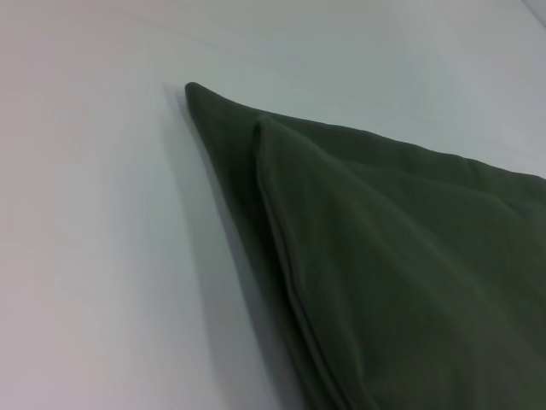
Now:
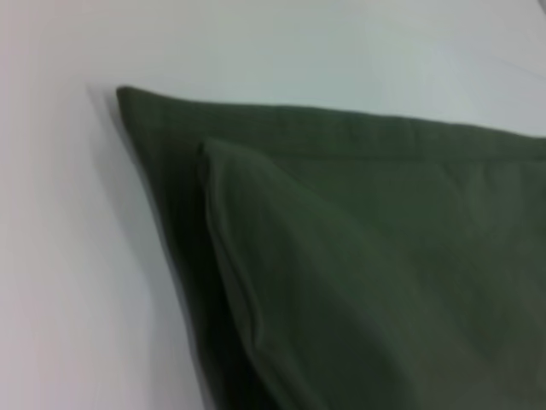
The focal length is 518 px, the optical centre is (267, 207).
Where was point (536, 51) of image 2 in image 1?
out of view
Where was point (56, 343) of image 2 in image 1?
out of view
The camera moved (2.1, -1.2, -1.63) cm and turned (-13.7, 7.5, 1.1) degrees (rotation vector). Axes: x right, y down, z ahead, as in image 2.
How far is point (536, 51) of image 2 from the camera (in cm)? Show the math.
Match in image 1: out of view, so can't triangulate
Depth ≈ 73.0 cm
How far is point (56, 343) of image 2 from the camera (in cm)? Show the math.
Match in image 1: out of view, so can't triangulate
Depth ≈ 19.2 cm
